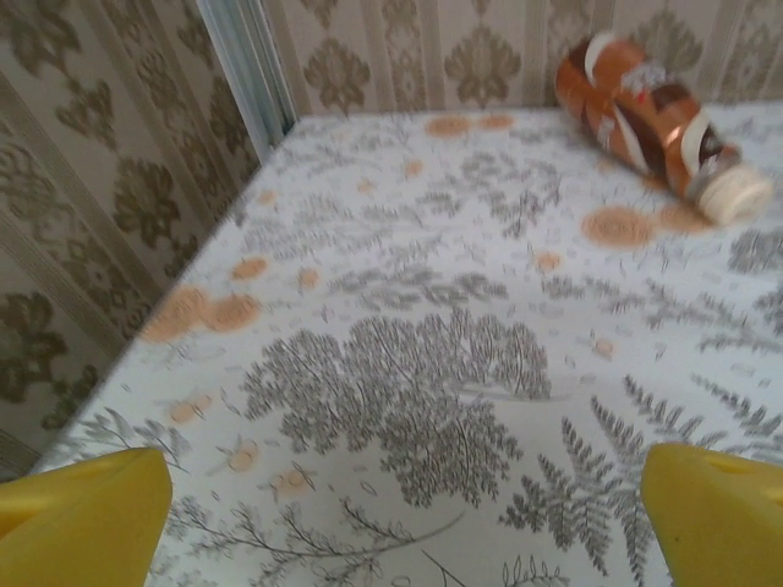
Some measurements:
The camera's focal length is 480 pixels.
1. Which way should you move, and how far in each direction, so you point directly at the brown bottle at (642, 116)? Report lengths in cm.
Right 15.0 centimetres, up 4.3 centimetres
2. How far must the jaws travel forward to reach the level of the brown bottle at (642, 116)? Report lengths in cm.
24.2 centimetres
